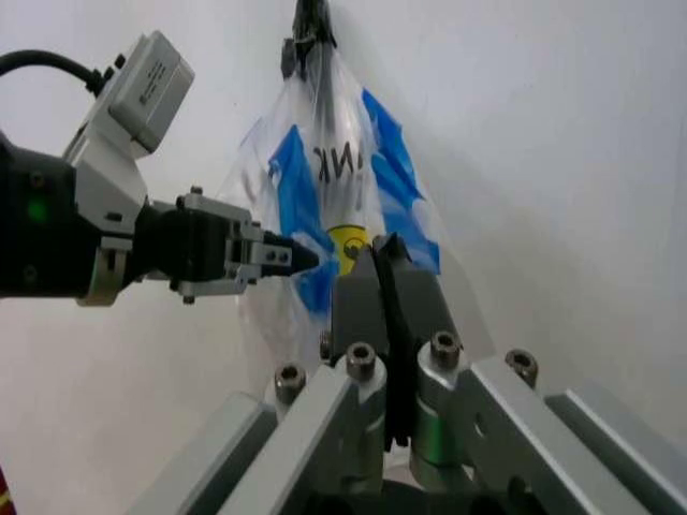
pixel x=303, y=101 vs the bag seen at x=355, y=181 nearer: bag seen at x=355, y=181
